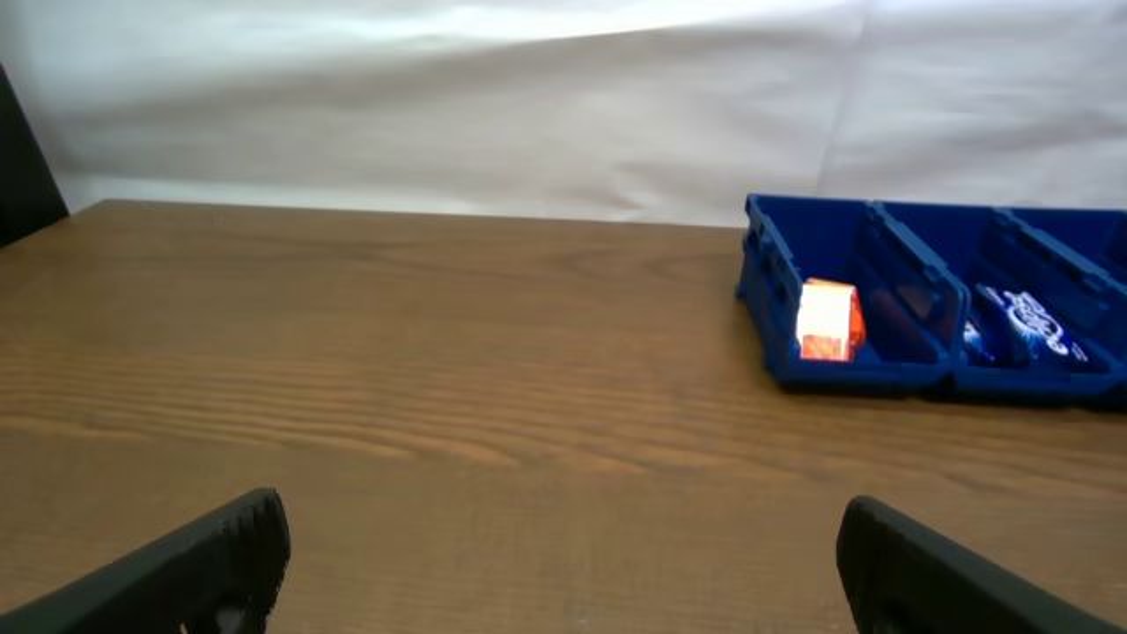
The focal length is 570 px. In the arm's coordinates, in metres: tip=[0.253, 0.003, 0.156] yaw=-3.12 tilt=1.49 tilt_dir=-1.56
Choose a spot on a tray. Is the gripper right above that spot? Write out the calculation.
Tray: at (768, 289)
Spot straight below the gripper: below the image
Offset right in the image ≈ 0.136 m
Offset up in the image ≈ 0.294 m
Image right, in the arm's axes = (cos(yaw), sin(yaw)) = (cos(-3.12), sin(-3.12)) = (-1.000, -0.022)
Image up, in the arm's axes = (-sin(yaw), cos(yaw)) = (0.022, -1.000)
Move = offset right * image right + offset up * image up = 0.136 * (-1.000, -0.022) + 0.294 * (0.022, -1.000) = (-0.130, -0.297) m
Target = tip + move = (0.253, 0.003) + (-0.130, -0.297) = (0.123, -0.294) m
Distance to move = sqrt((-0.130)^2 + (-0.297)^2) = 0.324 m
Lined up (within 0.02 m)? 0.324 >= 0.02, so no
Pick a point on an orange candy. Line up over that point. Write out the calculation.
Orange candy: at (824, 317)
Spot straight below the gripper: below the image
Offset right in the image ≈ 0.166 m
Offset up in the image ≈ 0.265 m
Image right, in the arm's axes = (cos(yaw), sin(yaw)) = (cos(-3.12), sin(-3.12)) = (-1.000, -0.022)
Image up, in the arm's axes = (-sin(yaw), cos(yaw)) = (0.022, -1.000)
Move = offset right * image right + offset up * image up = 0.166 * (-1.000, -0.022) + 0.265 * (0.022, -1.000) = (-0.160, -0.269) m
Target = tip + move = (0.253, 0.003) + (-0.160, -0.269) = (0.093, -0.266) m
Distance to move = sqrt((-0.160)^2 + (-0.269)^2) = 0.313 m
Lined up before the move (within 0.02 m)? 0.313 >= 0.02, so no
